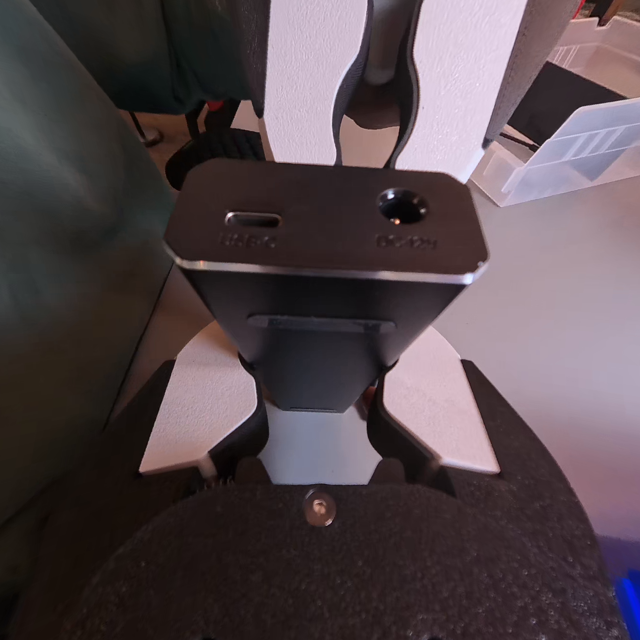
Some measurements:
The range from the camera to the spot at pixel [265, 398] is 19 cm.
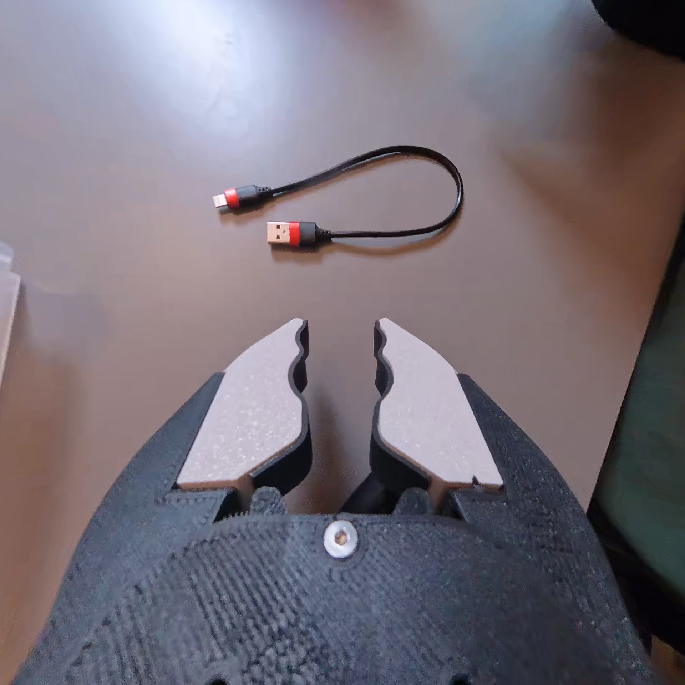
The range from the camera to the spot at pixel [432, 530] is 5 cm.
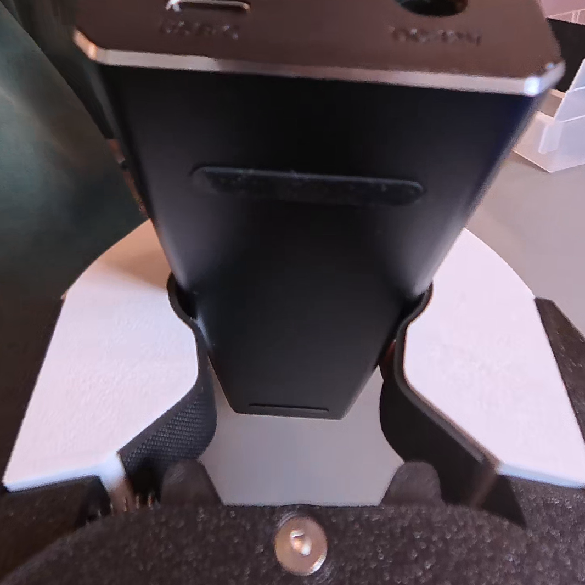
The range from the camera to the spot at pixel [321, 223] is 6 cm.
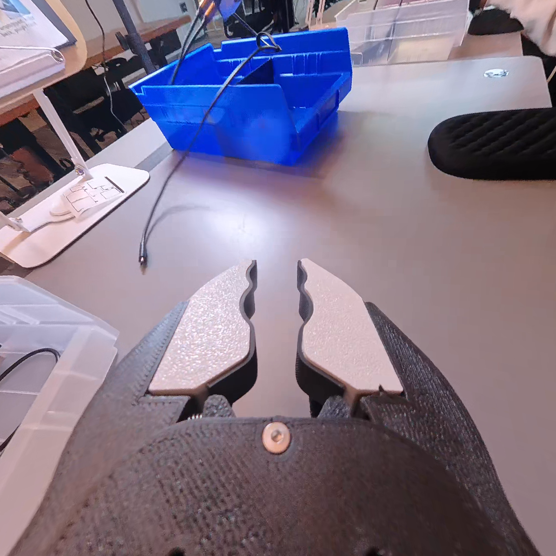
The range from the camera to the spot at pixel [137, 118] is 219 cm.
